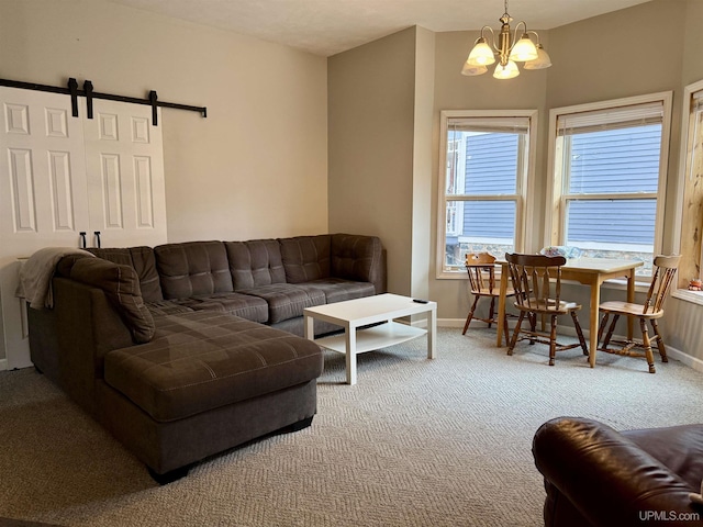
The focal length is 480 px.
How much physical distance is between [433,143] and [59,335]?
3.48 metres

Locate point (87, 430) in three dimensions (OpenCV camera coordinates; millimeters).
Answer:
(-1392, 883, 2541)

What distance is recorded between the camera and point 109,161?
12.3 ft

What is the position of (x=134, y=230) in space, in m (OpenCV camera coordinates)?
(-1.77, -0.27, 3.94)

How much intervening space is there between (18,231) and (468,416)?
10.8ft

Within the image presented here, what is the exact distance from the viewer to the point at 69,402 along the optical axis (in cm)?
291

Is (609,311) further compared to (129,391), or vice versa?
(609,311)

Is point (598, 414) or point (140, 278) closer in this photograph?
point (598, 414)

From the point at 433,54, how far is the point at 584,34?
132cm

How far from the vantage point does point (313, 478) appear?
6.93 feet

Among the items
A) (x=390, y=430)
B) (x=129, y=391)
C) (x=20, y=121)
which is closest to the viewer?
(x=129, y=391)

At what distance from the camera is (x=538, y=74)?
4527 millimetres

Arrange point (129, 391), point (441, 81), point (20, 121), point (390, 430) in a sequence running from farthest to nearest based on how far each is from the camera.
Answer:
point (441, 81) > point (20, 121) > point (390, 430) > point (129, 391)

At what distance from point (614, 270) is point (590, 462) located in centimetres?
286

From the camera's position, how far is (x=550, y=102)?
14.8 feet

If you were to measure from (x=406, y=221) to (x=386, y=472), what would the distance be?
285 centimetres

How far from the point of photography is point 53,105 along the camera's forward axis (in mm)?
3475

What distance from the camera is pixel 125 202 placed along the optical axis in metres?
3.87

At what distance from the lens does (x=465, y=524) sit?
1809 mm

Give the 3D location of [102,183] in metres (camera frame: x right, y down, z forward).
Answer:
(-1.93, -0.62, 3.74)

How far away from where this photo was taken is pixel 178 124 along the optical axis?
4176 mm

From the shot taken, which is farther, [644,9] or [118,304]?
[644,9]

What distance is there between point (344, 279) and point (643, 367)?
8.53ft
